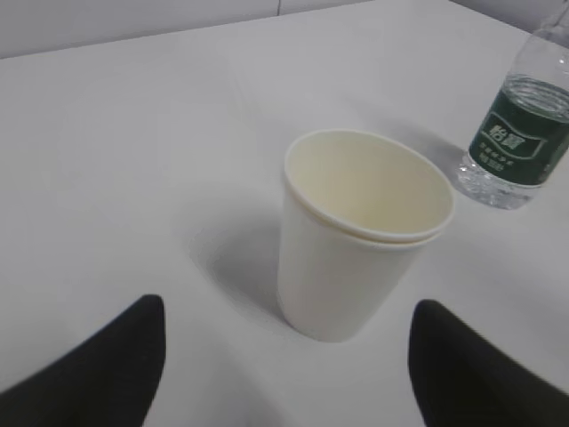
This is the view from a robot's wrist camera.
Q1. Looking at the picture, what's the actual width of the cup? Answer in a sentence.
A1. In reality, the cup is 62 millimeters wide.

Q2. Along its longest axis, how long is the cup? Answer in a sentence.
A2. Lengthwise, the cup comes in at around 95 millimeters.

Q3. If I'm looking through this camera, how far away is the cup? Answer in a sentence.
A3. The camera is separated from the cup by 220 millimeters.

